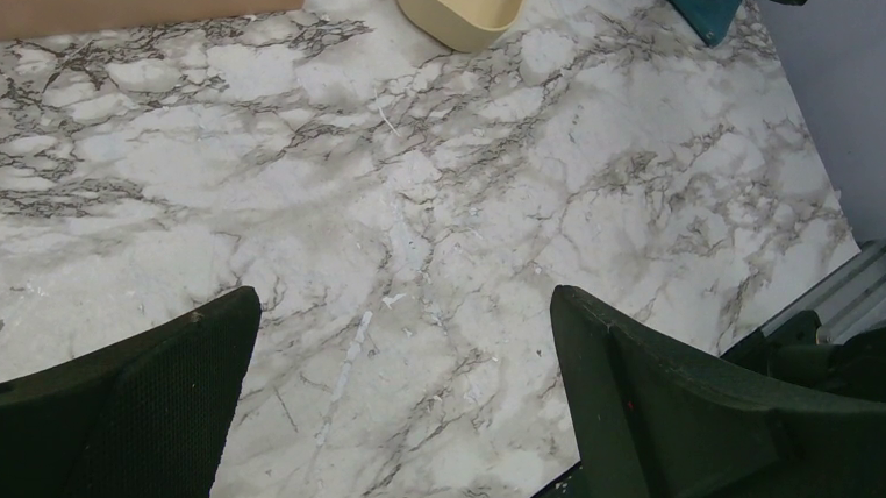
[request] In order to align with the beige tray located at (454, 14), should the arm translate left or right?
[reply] right
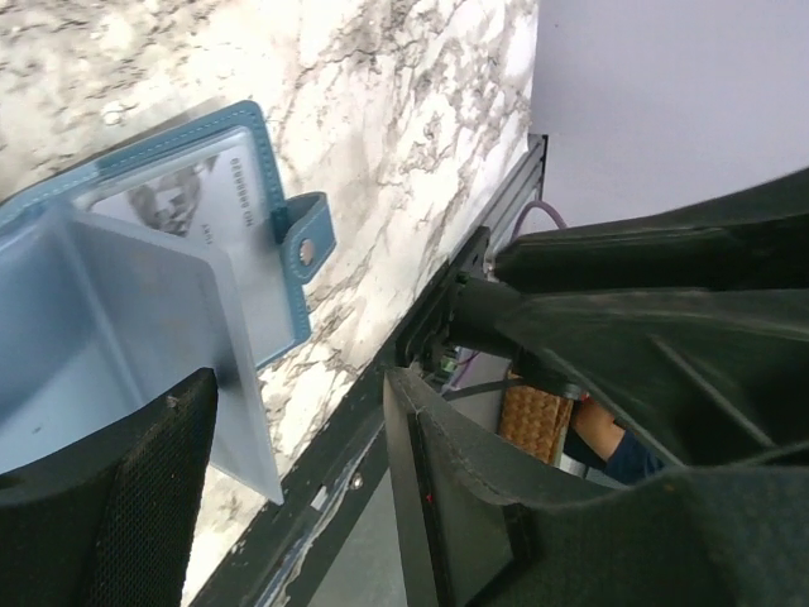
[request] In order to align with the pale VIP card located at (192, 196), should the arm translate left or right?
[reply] left
